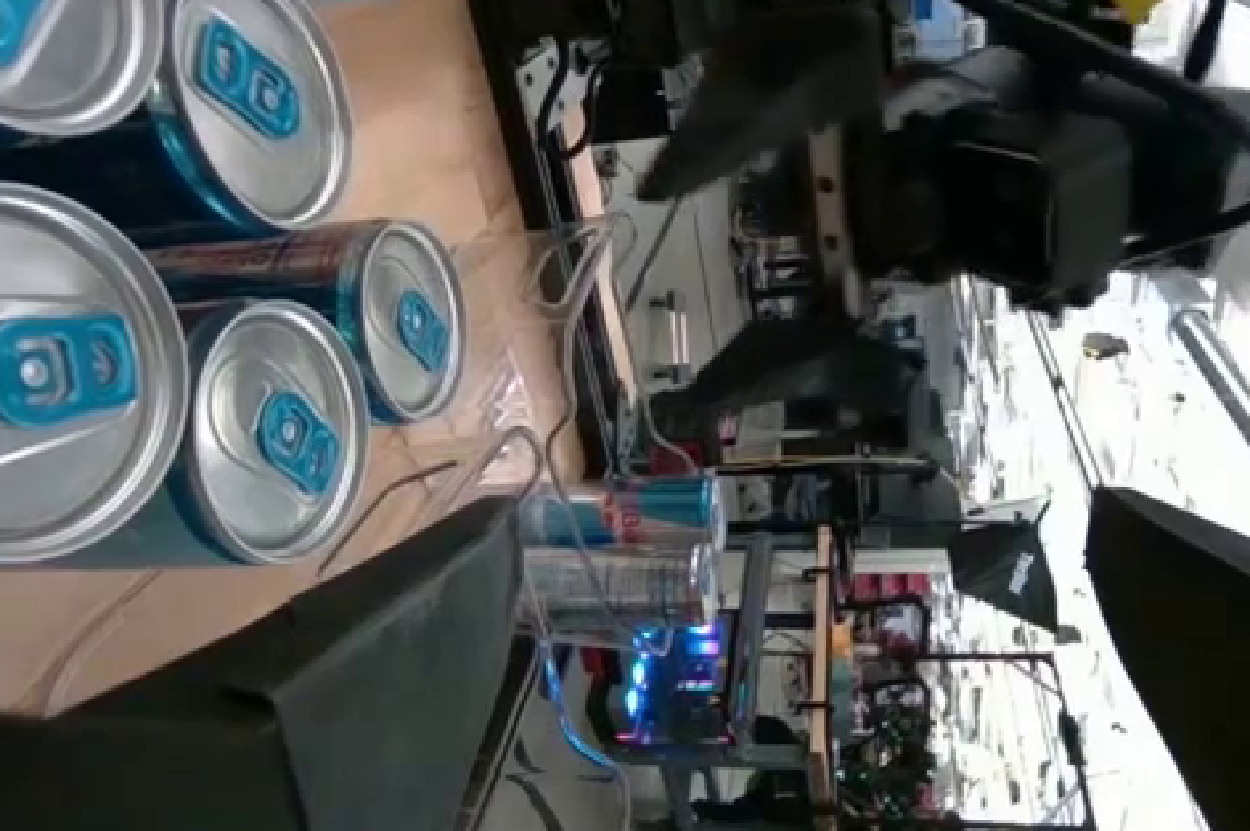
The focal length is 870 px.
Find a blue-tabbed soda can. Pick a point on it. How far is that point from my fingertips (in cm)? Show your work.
Where the fingertips would meet: at (797, 541), depth ~ 10.9 cm
Blue-tabbed soda can: at (255, 504), depth ~ 16.2 cm
Forward = object depth - fingertip depth = 16.2 - 10.9 = 5.3 cm
Right of the fingertips ~ -9.6 cm
Down from the fingertips ~ 0.2 cm
Distance = sqrt(forward**2 + right**2 + down**2) = sqrt(5.3**2 + (-9.6)**2 + 0.2**2) = 11.0 cm
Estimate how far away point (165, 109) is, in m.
0.15
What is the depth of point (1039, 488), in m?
4.04
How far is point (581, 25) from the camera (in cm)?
56.1
